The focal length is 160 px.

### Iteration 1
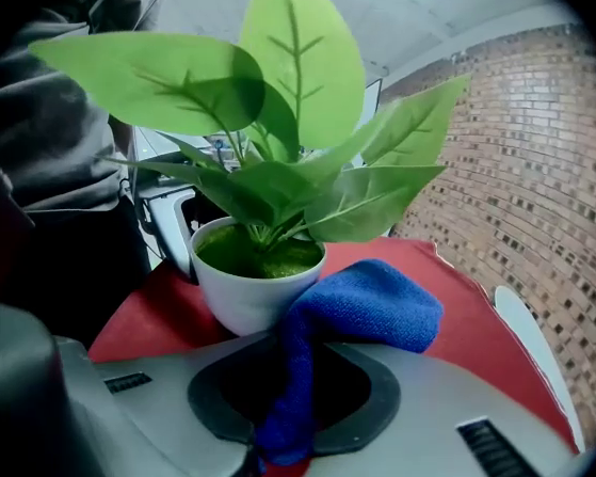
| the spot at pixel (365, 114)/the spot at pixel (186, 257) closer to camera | The spot at pixel (186, 257). |
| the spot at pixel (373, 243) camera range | 0.406 m. |
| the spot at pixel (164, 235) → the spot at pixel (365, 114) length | 1.889 m. |

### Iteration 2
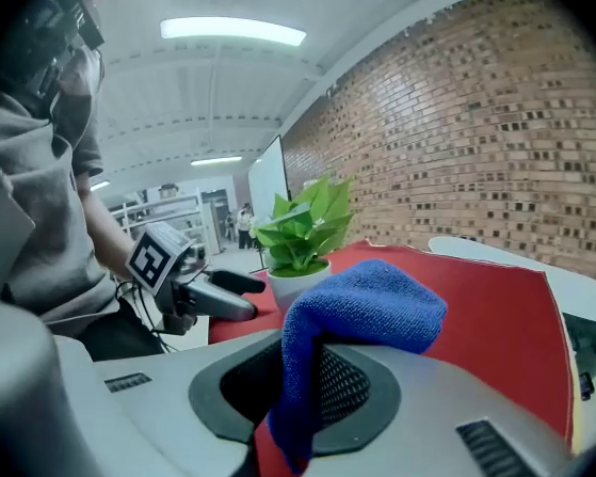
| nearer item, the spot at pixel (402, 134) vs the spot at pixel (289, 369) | The spot at pixel (289, 369). |
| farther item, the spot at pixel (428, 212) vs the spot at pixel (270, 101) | The spot at pixel (270, 101). |
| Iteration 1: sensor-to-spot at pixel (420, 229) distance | 1.549 m. |
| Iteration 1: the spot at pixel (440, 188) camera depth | 1.292 m. |
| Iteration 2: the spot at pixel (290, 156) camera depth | 3.221 m. |
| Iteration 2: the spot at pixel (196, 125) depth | 2.643 m. |
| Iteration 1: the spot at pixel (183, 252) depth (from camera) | 0.120 m. |
